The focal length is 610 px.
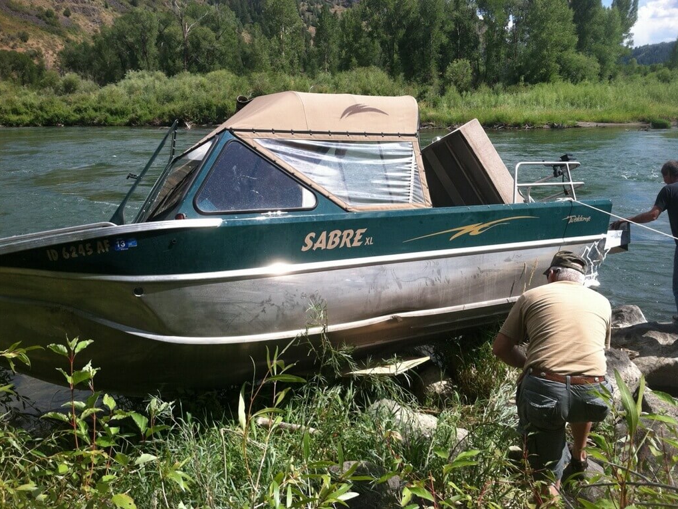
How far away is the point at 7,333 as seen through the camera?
14.4 ft

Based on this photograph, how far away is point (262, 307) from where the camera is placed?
454 centimetres

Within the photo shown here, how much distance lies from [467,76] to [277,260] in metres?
57.4

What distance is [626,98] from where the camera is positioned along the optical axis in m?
42.9

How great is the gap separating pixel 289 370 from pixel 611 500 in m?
2.99

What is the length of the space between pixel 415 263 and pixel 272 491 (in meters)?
2.83

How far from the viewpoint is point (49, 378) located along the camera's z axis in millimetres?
4712

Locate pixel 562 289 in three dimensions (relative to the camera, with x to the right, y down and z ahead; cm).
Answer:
(136, 21, 371)

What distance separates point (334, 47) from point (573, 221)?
255ft

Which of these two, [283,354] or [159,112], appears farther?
[159,112]

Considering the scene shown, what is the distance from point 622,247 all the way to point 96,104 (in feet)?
152

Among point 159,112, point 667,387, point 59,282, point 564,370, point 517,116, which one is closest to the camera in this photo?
point 564,370

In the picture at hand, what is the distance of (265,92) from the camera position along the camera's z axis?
51181mm

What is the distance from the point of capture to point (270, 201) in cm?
480

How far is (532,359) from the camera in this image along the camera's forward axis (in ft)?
12.0

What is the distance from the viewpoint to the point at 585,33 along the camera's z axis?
7310 cm

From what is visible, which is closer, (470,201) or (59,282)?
(59,282)

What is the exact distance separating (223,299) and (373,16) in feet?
247

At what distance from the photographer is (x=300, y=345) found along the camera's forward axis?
15.9ft

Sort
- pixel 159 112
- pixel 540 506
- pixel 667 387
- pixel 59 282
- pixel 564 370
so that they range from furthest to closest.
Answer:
pixel 159 112, pixel 667 387, pixel 59 282, pixel 564 370, pixel 540 506

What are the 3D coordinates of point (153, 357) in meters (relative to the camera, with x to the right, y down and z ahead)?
(-1.35, 0.75, 4.45)

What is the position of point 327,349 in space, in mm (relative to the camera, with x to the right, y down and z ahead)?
(-94, 765, 4898)

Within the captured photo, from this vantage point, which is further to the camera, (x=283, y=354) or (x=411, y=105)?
(x=411, y=105)
